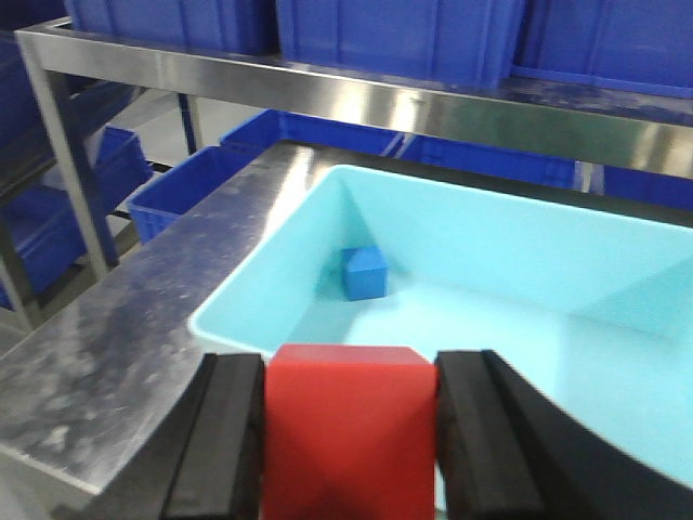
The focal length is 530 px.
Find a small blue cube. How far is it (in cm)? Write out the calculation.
Position in the image: (364, 270)
Opposite edges: (362, 247), (368, 297)
Size in pixels = sqrt((368 - 362)**2 + (297 - 247)**2) = 50 px
Real size ~ 4.6 cm
Distance from the camera = focal length * real size / size in pixels = 530 * 4.6 / 50 = 48.8 cm
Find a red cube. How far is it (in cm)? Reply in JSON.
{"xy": [350, 444], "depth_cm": 10.6}
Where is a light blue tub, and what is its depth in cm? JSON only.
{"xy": [578, 293], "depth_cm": 45.7}
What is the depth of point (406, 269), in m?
0.51
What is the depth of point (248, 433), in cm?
8.7
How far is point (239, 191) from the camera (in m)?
0.65
